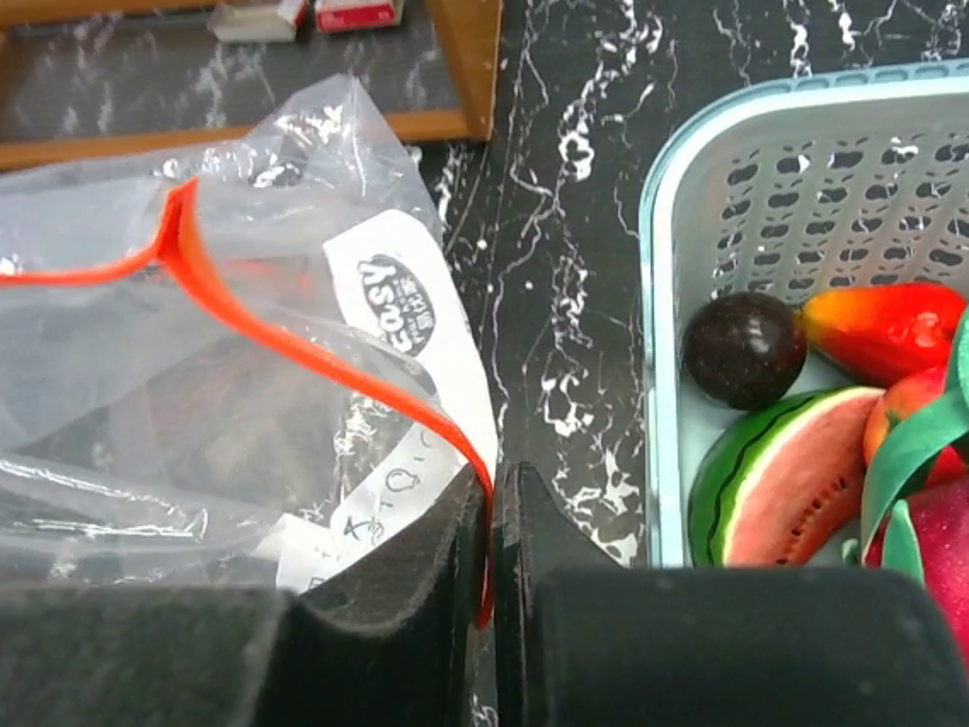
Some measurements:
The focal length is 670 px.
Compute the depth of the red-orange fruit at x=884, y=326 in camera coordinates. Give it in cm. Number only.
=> 34.1
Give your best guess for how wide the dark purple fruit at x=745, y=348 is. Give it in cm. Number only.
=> 6.4
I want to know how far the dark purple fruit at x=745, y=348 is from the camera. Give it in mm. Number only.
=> 349
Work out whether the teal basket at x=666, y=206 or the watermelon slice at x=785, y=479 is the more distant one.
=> watermelon slice
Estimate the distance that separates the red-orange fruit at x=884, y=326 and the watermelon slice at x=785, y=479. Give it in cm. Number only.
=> 9.6
